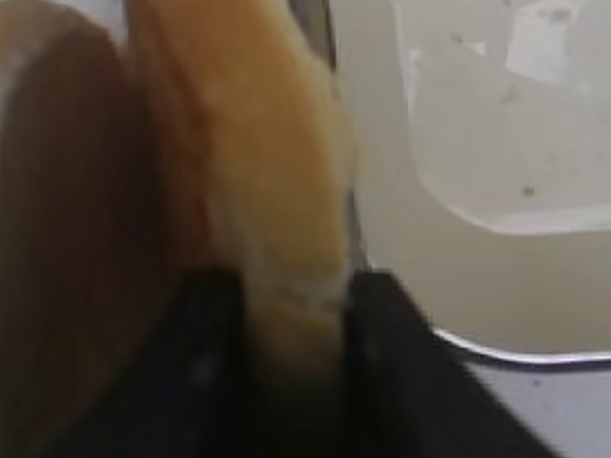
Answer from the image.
1. Need depth of pixel (x=546, y=231) from the camera. Measure in centimetres. Format: JSON
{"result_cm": 19.0}
2. Need depth of pixel (x=59, y=341) from the camera. Measure in centimetres. Format: JSON
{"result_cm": 12.2}
3. Need depth of pixel (x=558, y=73) from the camera. Measure in centimetres. Format: JSON
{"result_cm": 17.7}
4. Need depth of pixel (x=100, y=414) from the camera. Measure in centimetres. Format: JSON
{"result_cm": 8.9}
